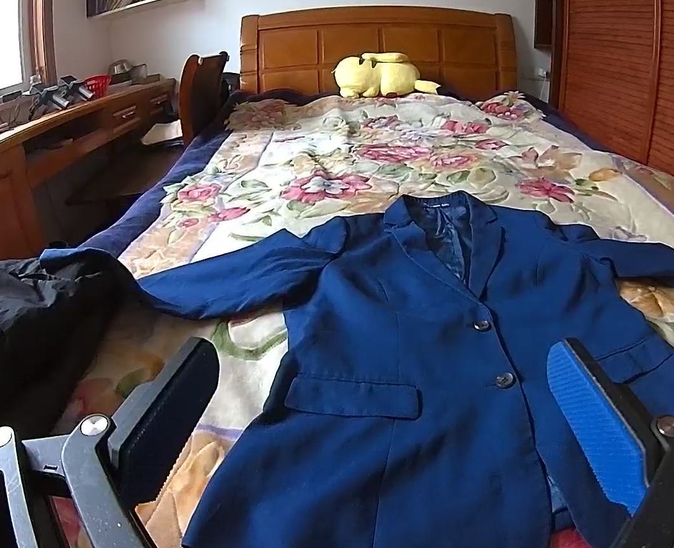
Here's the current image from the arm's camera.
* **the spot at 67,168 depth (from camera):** 1.20 m
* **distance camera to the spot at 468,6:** 1.63 m
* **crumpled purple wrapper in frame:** false
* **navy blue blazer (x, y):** 424,379
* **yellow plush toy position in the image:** 381,75
